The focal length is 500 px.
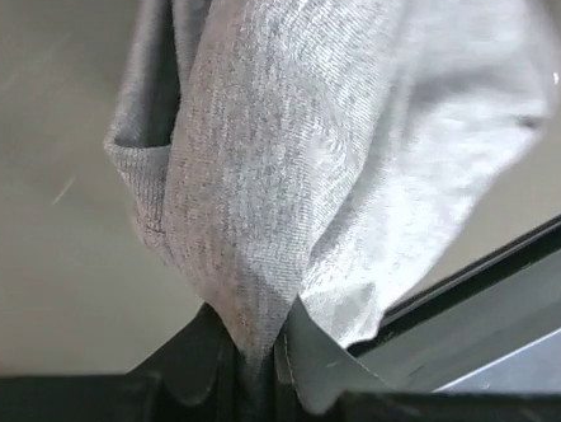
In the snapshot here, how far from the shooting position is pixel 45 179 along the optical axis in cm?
21.6

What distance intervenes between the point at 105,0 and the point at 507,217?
27.5 cm

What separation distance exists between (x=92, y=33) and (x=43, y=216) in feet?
0.30

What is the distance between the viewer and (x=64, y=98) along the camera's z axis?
19.5 cm

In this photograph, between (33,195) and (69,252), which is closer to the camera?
(33,195)

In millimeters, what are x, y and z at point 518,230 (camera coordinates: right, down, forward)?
(162, 14, 347)

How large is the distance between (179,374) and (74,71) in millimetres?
153

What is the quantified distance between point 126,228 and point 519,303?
12.67 inches

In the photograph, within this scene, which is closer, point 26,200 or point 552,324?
point 26,200

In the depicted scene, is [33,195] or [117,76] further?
[33,195]

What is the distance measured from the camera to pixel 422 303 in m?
0.39

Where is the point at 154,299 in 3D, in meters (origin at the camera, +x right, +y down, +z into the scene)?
(-0.075, 0.052, 0.288)

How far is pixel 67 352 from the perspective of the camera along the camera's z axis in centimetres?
29.8

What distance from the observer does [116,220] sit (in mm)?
242

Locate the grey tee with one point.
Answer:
(348, 111)

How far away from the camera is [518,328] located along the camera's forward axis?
0.43 metres

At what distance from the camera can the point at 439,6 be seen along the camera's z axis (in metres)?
0.18

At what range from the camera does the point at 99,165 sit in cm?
22.0
